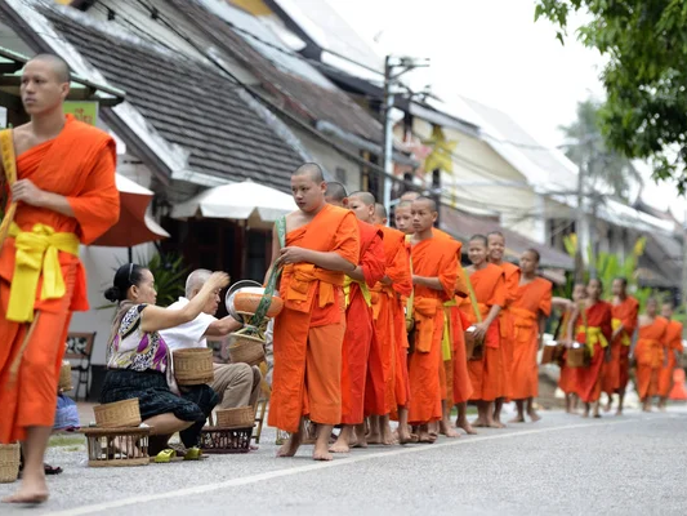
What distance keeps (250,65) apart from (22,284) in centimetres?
1804

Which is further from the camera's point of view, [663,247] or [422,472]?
[663,247]

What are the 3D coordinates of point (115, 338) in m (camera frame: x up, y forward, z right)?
(-0.50, 9.16, -1.43)

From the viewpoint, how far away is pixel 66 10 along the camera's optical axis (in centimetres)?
1987

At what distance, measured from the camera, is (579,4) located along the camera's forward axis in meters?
14.3

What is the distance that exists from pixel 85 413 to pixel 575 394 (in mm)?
7611

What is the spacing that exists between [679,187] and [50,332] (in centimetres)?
1219

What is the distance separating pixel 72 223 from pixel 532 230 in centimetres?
4105

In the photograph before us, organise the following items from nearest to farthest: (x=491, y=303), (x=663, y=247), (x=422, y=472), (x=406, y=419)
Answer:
(x=422, y=472), (x=406, y=419), (x=491, y=303), (x=663, y=247)

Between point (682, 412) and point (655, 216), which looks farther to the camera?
point (655, 216)

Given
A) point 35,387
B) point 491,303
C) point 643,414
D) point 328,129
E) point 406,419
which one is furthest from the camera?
point 328,129

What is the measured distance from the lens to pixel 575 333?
63.8 feet

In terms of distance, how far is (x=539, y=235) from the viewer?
1861 inches

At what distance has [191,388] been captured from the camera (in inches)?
382

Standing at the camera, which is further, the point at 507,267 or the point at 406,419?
the point at 507,267

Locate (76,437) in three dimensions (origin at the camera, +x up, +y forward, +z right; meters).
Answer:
(-1.45, 11.81, -2.15)

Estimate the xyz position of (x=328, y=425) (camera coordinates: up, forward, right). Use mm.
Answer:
(-1092, 9593, -101)

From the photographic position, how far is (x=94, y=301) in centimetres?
1770

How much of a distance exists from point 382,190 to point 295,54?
3382mm

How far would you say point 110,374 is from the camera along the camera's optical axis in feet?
30.5

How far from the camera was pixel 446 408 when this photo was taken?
43.8 ft

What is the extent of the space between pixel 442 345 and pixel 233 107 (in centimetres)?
1082

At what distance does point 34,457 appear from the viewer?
665 cm
